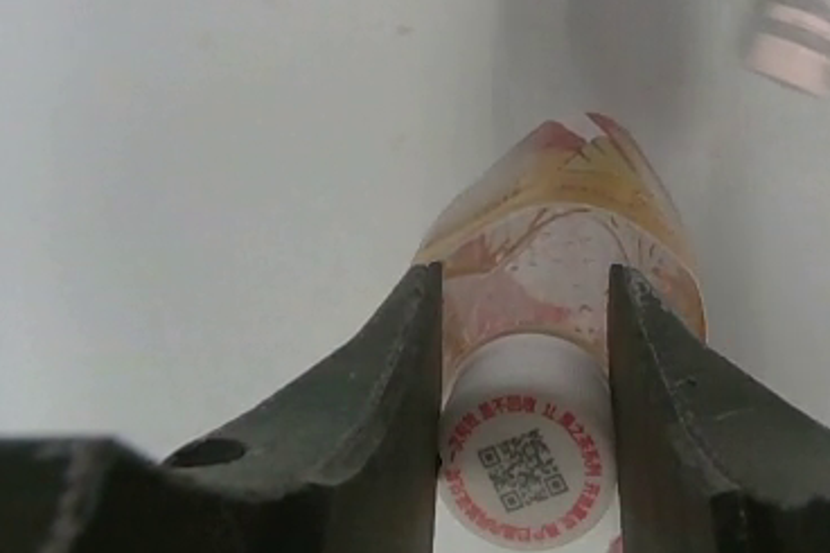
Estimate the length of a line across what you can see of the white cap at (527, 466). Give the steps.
Physical size ≈ 3.3 cm
Edge pixels: (527, 335), (527, 549)
Apparent size = 549 - 335 = 214 px
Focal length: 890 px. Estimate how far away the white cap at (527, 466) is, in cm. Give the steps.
Depth = focal length · physical size / apparent size = 890 · 3.3 / 214 = 13.7 cm
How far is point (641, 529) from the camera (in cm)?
9.8
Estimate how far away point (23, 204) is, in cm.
46.1
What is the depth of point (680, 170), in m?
0.355
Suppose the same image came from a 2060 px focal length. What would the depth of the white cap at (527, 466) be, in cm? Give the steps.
Depth = focal length · physical size / apparent size = 2060 · 3.3 / 214 = 31.8 cm
